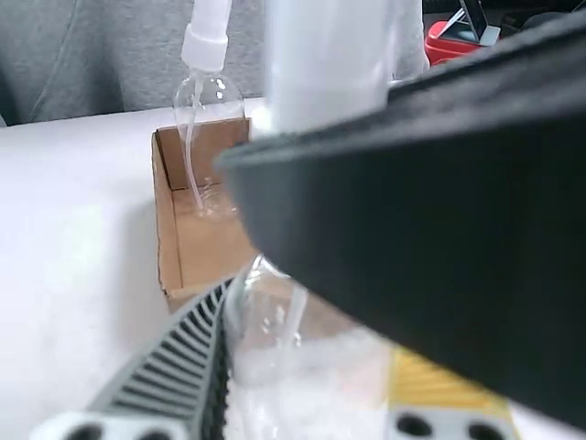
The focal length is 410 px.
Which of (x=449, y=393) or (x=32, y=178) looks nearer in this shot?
(x=449, y=393)

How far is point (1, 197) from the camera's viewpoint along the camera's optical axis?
1.037 ft

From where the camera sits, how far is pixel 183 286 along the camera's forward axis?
0.247 meters

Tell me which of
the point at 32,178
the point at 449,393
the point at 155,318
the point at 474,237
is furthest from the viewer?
the point at 32,178

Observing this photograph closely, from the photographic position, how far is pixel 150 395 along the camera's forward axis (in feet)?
0.252

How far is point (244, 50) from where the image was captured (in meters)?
0.413

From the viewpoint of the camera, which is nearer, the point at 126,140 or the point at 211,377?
the point at 211,377

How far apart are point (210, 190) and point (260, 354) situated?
0.640 ft

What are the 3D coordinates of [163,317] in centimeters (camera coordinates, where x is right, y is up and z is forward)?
(-7.3, -5.4, 23.2)

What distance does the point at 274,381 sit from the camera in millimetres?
95

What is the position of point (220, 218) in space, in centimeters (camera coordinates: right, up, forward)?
(-5.1, 0.2, 29.0)

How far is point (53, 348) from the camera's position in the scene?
0.216 meters

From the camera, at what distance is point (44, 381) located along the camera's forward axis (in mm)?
202

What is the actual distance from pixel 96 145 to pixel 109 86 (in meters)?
0.086

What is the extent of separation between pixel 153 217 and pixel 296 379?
0.230m

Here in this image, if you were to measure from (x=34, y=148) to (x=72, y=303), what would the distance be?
0.665ft

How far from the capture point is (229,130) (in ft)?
0.832

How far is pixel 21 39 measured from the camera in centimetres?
38.3

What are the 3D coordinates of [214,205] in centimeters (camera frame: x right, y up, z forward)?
(-5.4, 1.1, 28.4)

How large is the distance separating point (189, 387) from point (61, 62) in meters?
0.421

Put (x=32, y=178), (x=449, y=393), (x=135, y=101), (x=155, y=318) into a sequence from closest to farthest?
(x=449, y=393), (x=155, y=318), (x=32, y=178), (x=135, y=101)

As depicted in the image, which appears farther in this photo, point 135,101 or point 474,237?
point 135,101

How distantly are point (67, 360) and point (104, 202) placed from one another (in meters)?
0.134
